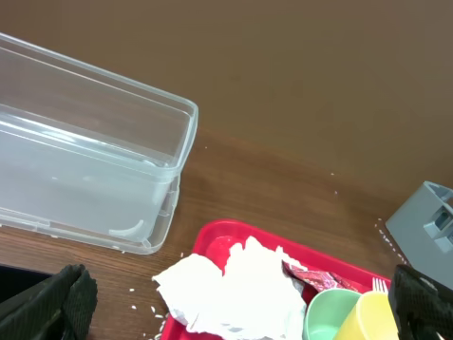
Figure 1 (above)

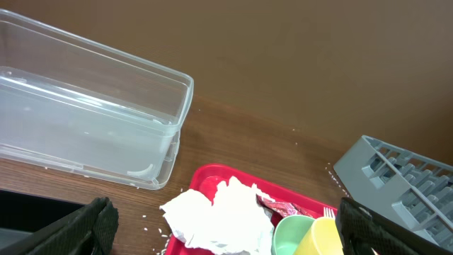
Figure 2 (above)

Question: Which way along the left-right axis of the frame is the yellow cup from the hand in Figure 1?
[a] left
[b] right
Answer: b

